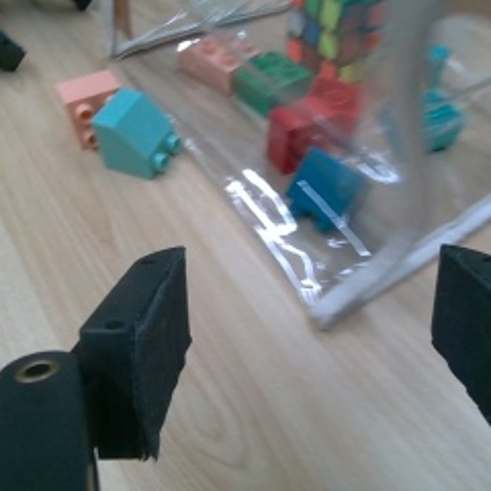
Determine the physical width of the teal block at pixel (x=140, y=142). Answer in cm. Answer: Looks like 4.3 centimetres.
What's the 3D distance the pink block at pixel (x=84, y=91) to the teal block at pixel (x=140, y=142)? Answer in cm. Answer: Roughly 4.4 centimetres.
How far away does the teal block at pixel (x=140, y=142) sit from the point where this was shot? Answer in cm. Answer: 22.7 centimetres from the camera.
